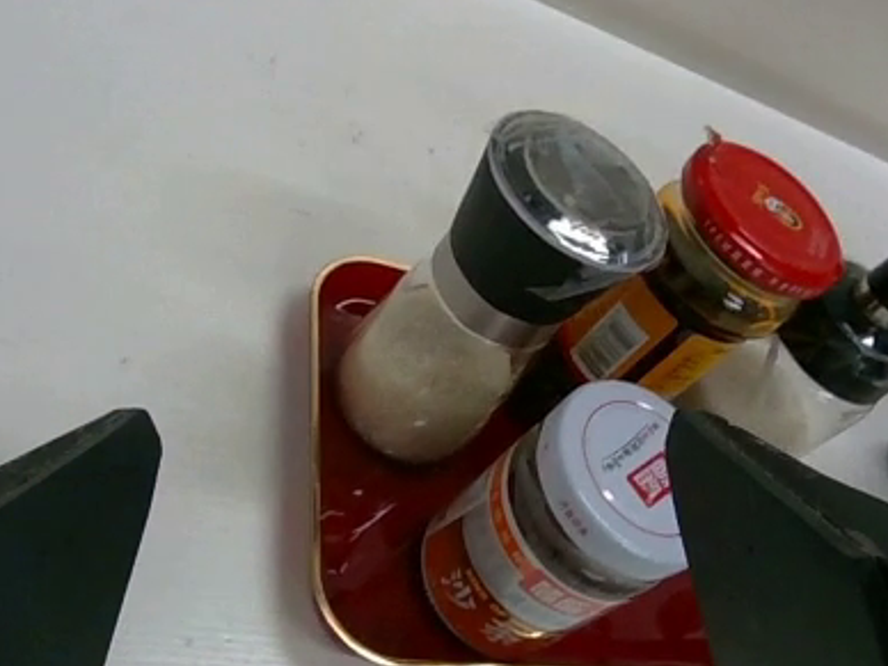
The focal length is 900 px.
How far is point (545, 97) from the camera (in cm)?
55.2
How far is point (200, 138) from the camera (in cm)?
39.7
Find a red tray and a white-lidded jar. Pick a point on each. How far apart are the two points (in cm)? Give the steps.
Red tray: at (374, 502), depth ≈ 32.8 cm
White-lidded jar: at (561, 534), depth ≈ 25.6 cm
Difference in the image plane ≈ 5.9 cm
Depth difference = 32.8 - 25.6 = 7.2 cm
Distance = sqrt(difference in the image plane^2 + depth difference^2) = sqrt(5.9^2 + 7.2^2) = 9.3 cm
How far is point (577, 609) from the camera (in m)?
0.274
